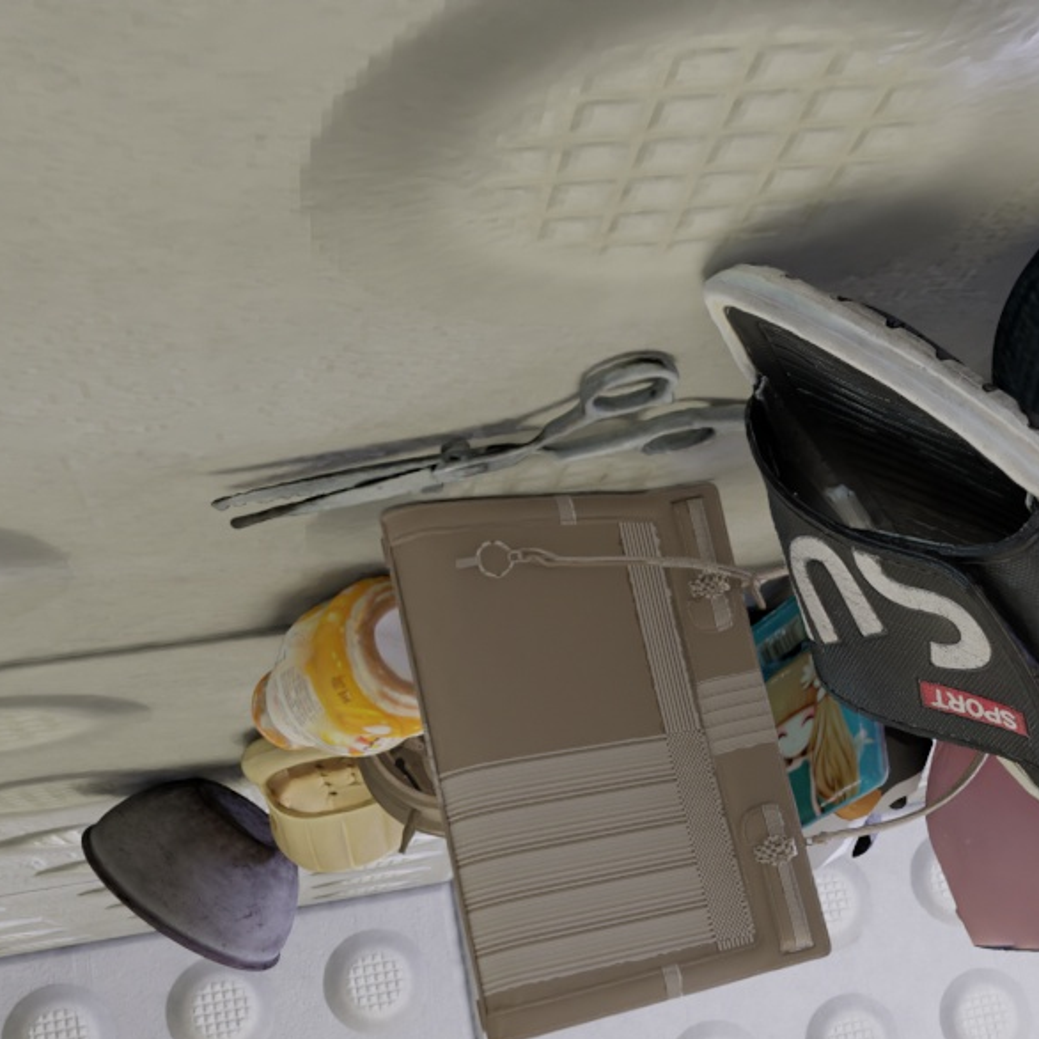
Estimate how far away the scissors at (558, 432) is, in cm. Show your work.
Opposite edges: (213, 502), (740, 405)
True span across the view ≈ 15.9 cm
Apparent span = √((740 - 213)² + (502 - 405)²) = 536 px
Focal length ≈ 1630 px
Distance from the camera = focal length × true span / apparent span = 1630 × 15.9 / 536 = 48.4 cm
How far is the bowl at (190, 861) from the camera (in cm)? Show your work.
Opposite edges: (85, 829), (285, 946)
True span across the view ≈ 14.5 cm
Apparent span = √((285 - 85)² + (946 - 829)²) = 232 px
Distance from the camera = focal length × true span / apparent span = 1630 × 14.5 / 232 = 101.9 cm
